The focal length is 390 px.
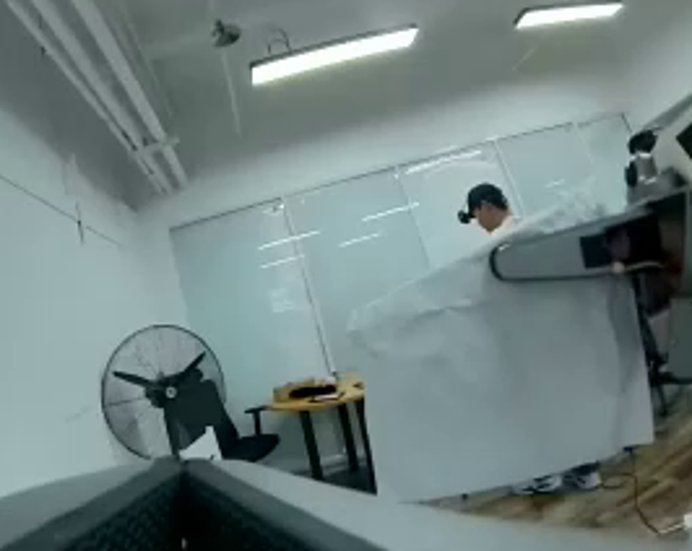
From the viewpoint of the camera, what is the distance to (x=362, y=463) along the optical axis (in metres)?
3.43

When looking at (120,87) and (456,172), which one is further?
(456,172)

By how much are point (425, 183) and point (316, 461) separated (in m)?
2.76

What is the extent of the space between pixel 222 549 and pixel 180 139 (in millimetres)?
4177

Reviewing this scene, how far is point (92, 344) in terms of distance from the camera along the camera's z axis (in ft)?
5.98

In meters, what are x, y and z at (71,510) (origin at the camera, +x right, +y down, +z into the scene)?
(-0.052, 0.051, 0.060)

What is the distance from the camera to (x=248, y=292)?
11.766 ft

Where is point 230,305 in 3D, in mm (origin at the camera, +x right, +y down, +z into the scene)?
(-1046, 287, 3536)

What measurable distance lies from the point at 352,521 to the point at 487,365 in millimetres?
223

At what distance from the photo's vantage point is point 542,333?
27.4 cm

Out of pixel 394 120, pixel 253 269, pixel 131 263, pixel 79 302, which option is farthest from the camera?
pixel 394 120

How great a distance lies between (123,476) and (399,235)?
3.92 m

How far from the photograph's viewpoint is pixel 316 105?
396.0 cm

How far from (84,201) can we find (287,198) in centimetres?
197.6

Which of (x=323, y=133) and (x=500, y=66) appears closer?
(x=323, y=133)

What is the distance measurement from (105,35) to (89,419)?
1944mm

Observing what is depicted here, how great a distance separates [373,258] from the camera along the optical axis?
12.642 ft

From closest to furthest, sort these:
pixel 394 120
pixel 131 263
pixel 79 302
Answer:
pixel 79 302 → pixel 131 263 → pixel 394 120

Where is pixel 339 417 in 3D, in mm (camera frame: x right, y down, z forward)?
(-12, 1200, 3361)

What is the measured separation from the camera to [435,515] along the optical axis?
84 millimetres

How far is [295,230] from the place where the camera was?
374.7 cm

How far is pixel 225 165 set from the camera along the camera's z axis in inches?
145.45
